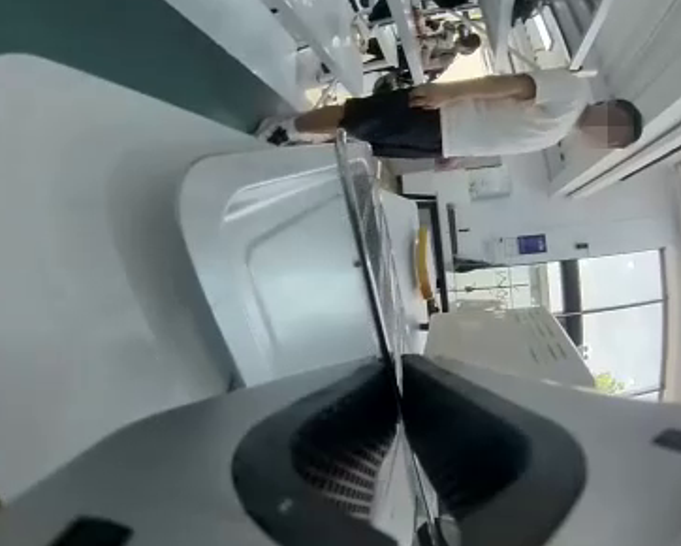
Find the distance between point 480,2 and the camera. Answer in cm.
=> about 98.2 cm
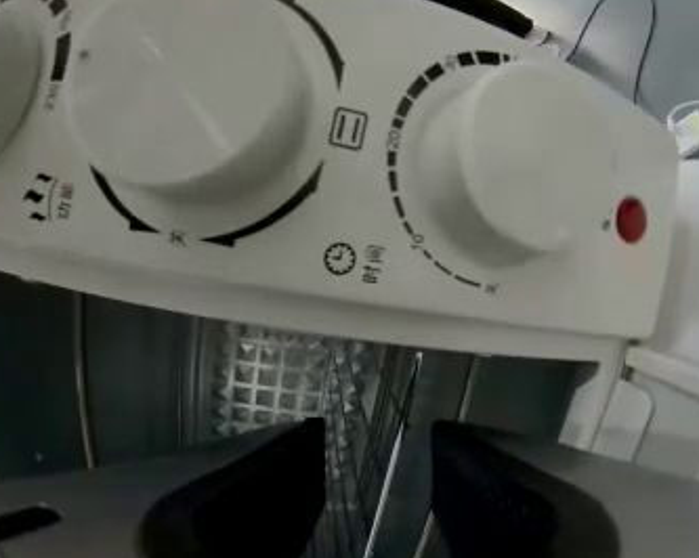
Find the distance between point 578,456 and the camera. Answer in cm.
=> about 6.0 cm
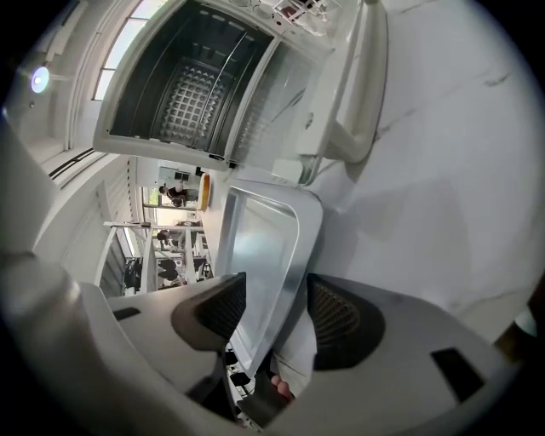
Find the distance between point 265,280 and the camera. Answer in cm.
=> about 15.7 cm
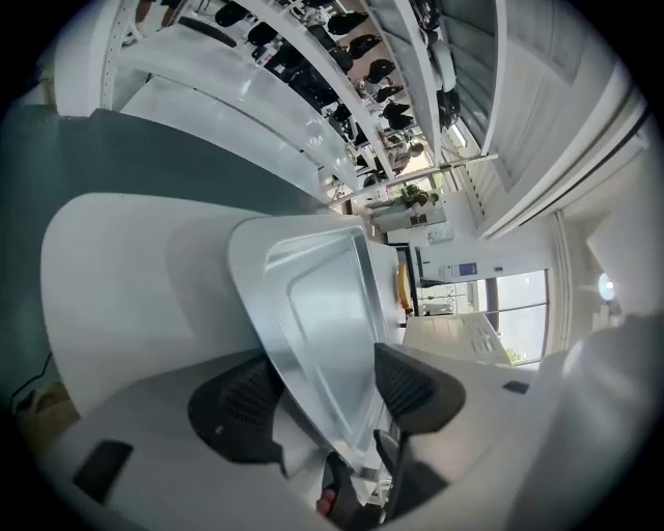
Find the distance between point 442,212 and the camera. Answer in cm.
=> about 320.7 cm
